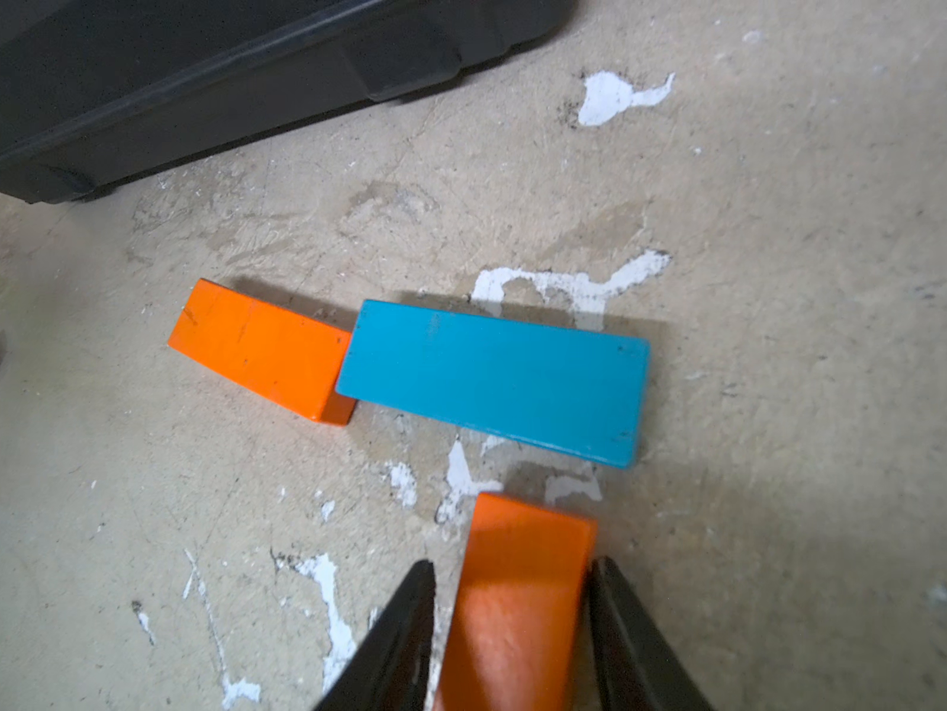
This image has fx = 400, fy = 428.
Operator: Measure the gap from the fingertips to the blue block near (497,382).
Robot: approx. 45 mm
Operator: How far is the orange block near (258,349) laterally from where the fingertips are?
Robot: 89 mm to the left
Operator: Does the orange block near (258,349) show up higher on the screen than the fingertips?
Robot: yes
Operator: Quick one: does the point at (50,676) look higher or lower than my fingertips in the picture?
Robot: lower
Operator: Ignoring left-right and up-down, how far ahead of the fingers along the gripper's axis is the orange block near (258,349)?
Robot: approx. 64 mm
